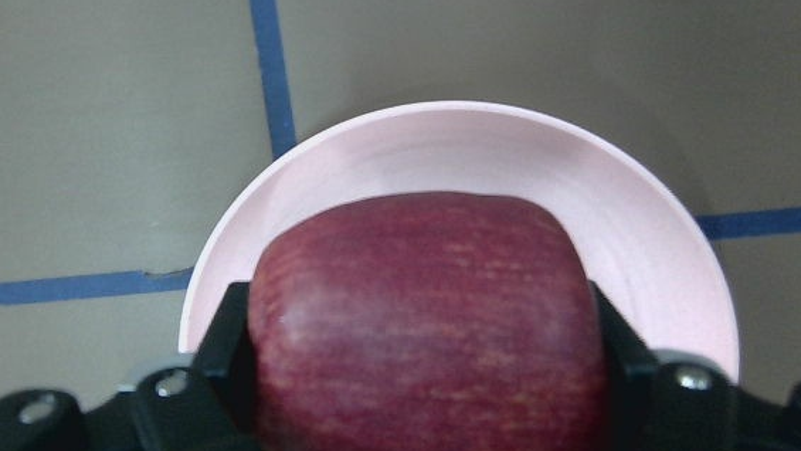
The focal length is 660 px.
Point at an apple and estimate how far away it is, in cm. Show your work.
Position in the image: (423, 324)
Edges: (253, 342), (601, 342)
Size in the image = 601 - 253 = 348 px
True size ≈ 6.3 cm
Distance from the camera = focal length * true size / size in the image = 660 * 6.3 / 348 = 11.9 cm
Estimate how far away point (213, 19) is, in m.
0.248
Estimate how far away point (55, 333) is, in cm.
27.4
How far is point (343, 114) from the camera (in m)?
0.252
